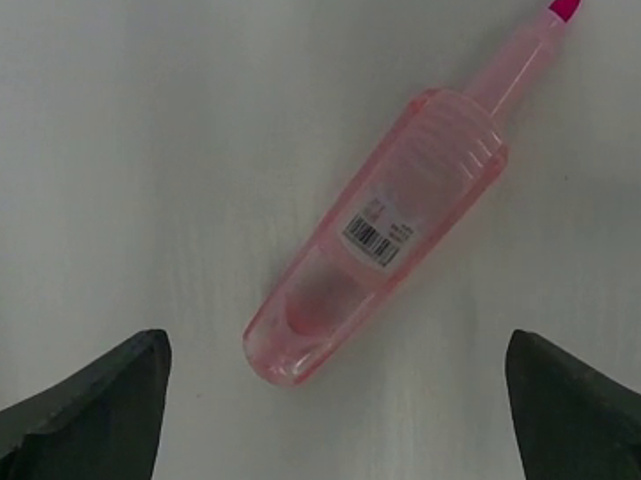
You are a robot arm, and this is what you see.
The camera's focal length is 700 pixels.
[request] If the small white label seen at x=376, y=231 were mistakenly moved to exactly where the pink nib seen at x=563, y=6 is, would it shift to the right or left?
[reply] right
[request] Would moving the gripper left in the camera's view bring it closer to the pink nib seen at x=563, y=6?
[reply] no
